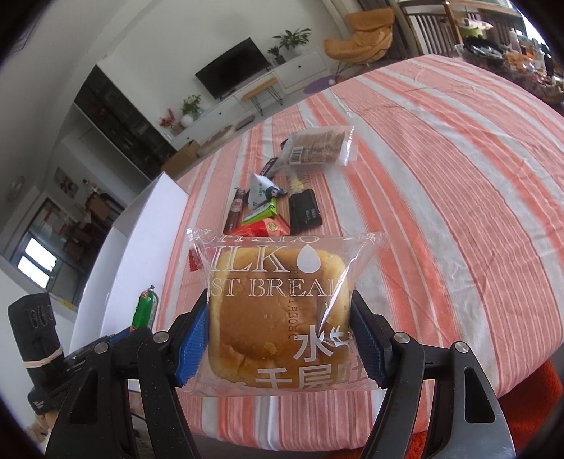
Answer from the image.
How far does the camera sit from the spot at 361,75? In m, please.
0.50m
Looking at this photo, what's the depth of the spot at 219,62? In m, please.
2.14m
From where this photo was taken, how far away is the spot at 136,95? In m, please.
2.25m
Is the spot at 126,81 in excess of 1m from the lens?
yes
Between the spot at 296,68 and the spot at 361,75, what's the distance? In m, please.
2.23m
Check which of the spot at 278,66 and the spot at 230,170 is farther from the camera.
the spot at 278,66
